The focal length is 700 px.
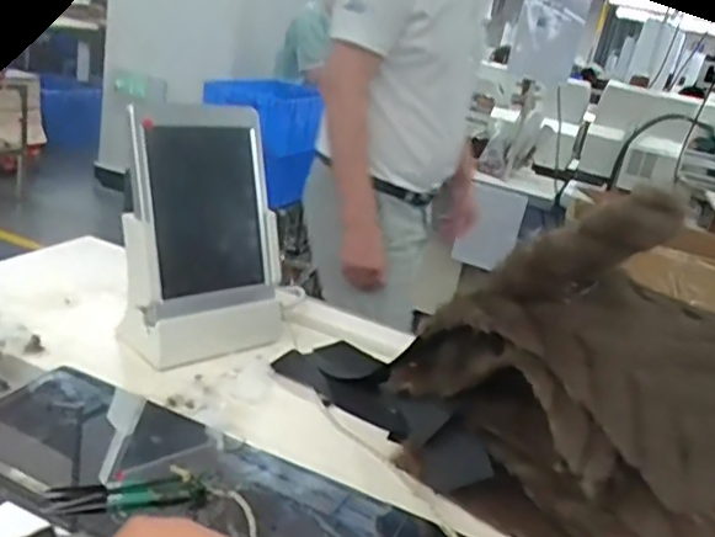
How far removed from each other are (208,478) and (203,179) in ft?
1.008

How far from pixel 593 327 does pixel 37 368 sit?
489mm

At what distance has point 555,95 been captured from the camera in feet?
8.132

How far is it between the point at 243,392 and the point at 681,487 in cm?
37.5

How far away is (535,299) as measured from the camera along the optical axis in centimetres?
57.5

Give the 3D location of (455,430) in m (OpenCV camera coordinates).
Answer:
(0.081, 0.133, 0.575)

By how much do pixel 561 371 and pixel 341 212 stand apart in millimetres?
872

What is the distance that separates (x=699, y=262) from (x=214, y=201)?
4.852 ft

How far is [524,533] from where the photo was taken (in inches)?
21.08

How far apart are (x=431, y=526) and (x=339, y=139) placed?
901mm

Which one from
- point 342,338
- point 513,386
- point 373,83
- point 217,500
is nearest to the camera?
point 217,500

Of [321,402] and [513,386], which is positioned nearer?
[513,386]

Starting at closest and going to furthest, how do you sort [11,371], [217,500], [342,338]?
[217,500] < [11,371] < [342,338]

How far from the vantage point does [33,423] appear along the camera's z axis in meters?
0.536

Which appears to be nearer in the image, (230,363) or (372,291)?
(230,363)

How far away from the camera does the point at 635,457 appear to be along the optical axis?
0.498 metres

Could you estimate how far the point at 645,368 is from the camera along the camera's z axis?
517 millimetres

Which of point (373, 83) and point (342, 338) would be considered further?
point (373, 83)

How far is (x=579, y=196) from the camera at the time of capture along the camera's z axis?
7.938 feet

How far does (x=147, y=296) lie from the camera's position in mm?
667

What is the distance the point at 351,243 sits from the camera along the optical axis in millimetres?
1330

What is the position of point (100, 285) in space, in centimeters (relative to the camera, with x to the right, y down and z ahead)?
(-29.1, 1.9, 79.3)

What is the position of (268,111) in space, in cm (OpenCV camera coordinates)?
(-31.0, -54.9, 244.7)
